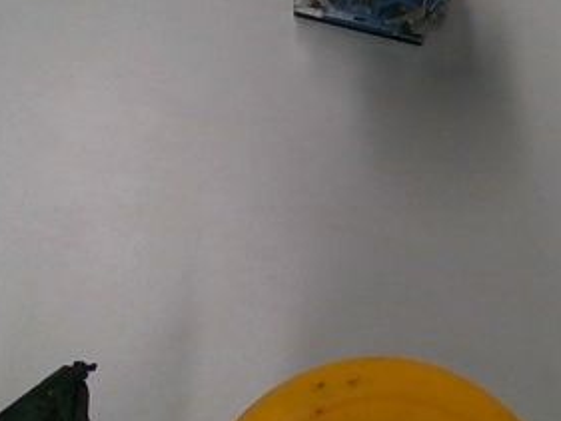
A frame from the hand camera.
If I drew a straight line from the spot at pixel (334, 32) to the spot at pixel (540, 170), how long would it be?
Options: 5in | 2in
2in
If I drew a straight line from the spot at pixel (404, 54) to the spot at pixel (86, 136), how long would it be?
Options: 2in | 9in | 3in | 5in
3in
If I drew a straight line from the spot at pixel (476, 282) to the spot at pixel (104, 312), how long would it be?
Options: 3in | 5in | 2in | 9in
3in
